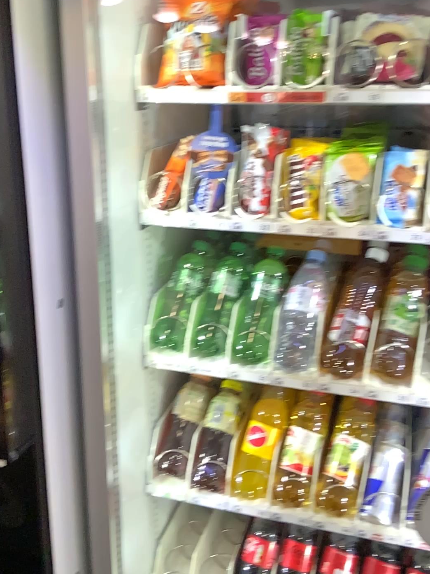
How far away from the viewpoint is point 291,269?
4.84 feet

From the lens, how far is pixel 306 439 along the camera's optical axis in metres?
1.26

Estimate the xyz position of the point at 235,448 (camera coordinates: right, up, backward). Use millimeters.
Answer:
(39, -308, -1290)

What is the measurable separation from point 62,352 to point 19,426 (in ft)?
0.46

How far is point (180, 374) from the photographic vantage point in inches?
53.6

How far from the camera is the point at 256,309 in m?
1.25

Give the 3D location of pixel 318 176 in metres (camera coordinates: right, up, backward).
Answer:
(0.17, 0.18, -1.06)

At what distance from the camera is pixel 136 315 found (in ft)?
4.05

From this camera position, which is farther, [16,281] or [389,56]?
[16,281]

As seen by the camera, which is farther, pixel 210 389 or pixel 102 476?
pixel 210 389

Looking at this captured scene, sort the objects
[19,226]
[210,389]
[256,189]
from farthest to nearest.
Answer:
[210,389] → [256,189] → [19,226]

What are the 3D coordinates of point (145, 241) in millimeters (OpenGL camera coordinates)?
(-129, 84, -1219)

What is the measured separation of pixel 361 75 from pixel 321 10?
37 centimetres

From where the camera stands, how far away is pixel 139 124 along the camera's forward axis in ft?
3.62

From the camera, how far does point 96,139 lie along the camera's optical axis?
106 centimetres

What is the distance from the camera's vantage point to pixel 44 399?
41.9 inches

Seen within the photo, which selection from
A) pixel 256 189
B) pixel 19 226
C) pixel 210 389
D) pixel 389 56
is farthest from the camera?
pixel 210 389

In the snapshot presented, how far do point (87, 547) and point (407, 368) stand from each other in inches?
28.5

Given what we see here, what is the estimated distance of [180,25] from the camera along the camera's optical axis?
954mm

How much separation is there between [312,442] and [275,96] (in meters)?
0.64

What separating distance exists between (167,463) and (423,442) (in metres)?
0.50

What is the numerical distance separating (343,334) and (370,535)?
1.22 ft
